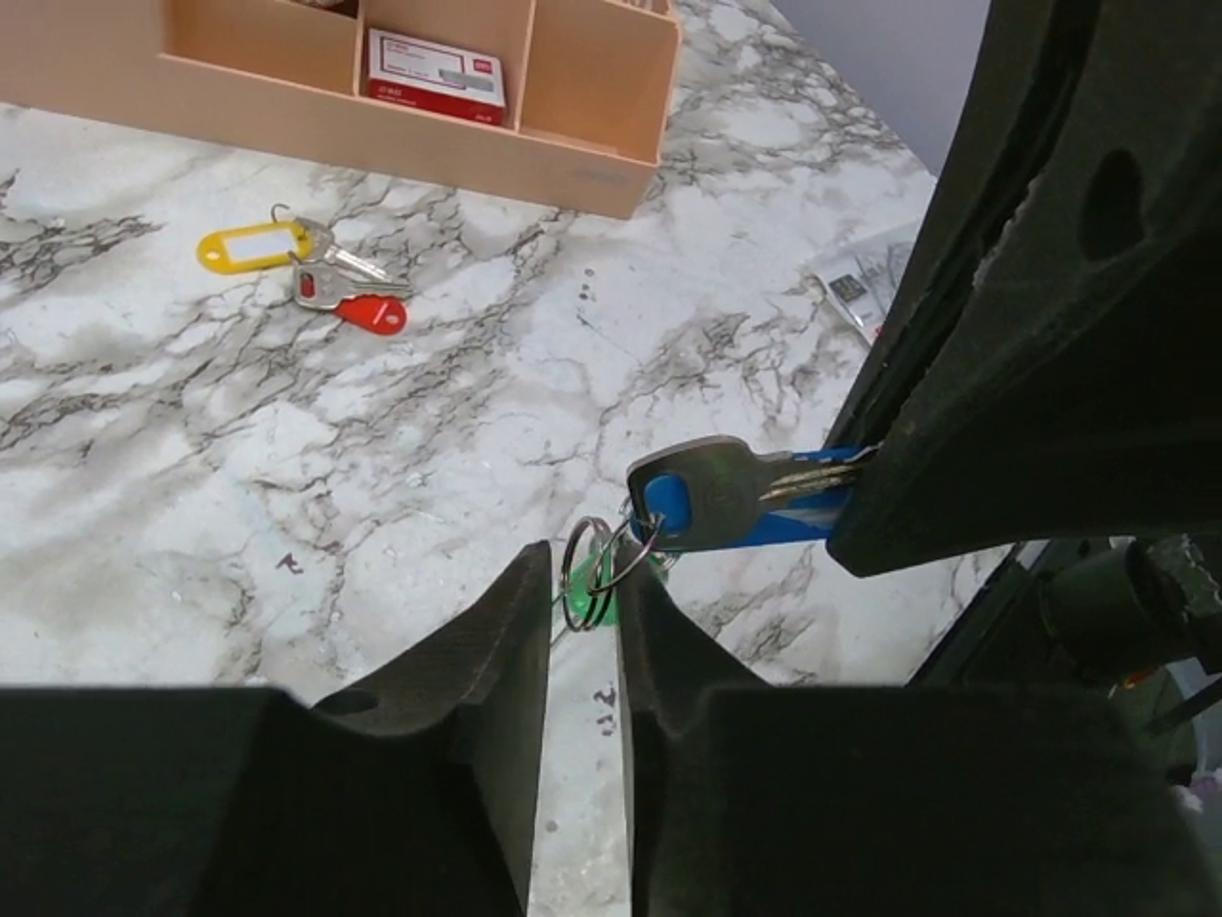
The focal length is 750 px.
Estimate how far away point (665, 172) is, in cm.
48.4
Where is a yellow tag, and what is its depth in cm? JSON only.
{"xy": [260, 247], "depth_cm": 34.0}
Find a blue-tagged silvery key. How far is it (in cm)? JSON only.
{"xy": [707, 495], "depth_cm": 11.7}
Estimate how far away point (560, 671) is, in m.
0.31
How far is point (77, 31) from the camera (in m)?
0.31
